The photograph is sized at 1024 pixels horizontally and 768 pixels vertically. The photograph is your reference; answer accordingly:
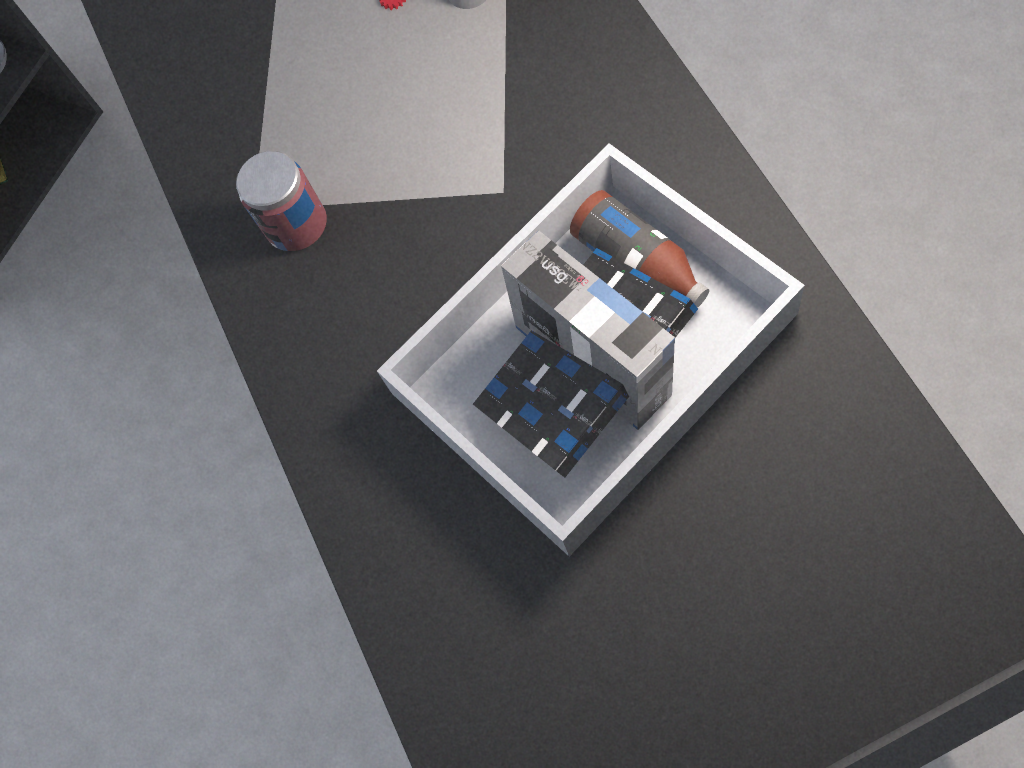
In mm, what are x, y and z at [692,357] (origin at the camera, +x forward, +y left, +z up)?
(1328, -215, 32)

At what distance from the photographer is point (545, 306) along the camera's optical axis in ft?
4.00

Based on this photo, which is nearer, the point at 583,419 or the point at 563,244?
the point at 583,419

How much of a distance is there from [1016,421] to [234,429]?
5.258 feet

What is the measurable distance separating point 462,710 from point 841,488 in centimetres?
48.7

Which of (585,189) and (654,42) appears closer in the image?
(585,189)

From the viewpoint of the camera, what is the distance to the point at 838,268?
234.9 centimetres

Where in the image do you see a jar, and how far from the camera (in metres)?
(281,200), 1.360 metres

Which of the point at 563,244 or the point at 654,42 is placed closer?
the point at 563,244

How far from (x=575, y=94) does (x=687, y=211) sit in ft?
0.92

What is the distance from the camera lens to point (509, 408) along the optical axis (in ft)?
4.23

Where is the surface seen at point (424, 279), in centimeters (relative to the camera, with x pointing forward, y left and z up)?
(142.2, 11.2, 13.3)

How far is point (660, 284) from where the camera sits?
1.25m

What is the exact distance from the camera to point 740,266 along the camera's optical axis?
52.13 inches

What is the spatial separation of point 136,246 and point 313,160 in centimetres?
126.9

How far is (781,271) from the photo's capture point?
127.4 cm

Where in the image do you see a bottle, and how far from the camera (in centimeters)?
[634,244], 132.0 centimeters

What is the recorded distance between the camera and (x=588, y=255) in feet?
4.59

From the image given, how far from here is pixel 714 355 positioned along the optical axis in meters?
1.32
